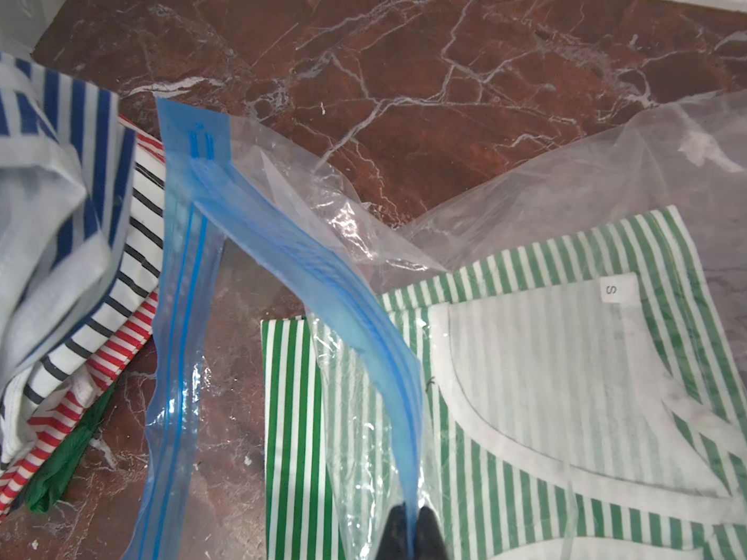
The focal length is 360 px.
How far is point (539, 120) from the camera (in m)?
0.27
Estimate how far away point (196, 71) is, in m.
0.35
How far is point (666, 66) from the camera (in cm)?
25.3
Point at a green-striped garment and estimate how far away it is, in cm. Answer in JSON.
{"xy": [501, 510], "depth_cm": 20.2}
